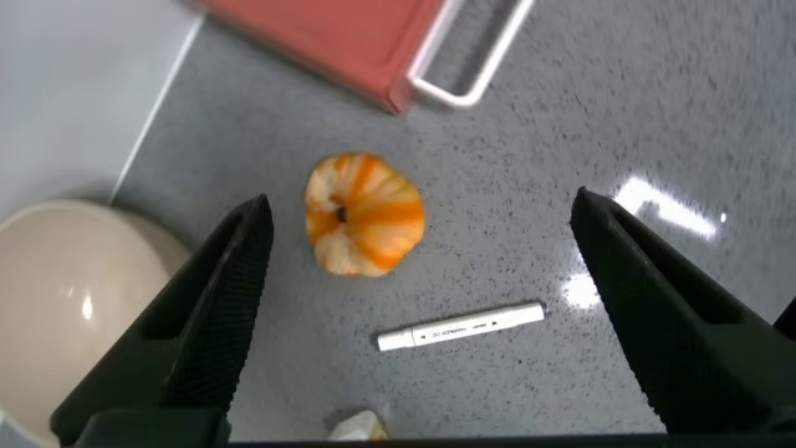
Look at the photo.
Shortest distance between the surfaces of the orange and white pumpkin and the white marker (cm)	5.4 cm
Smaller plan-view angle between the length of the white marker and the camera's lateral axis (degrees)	15 deg
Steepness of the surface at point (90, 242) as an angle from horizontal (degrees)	50 deg
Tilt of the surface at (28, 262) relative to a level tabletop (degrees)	57 deg
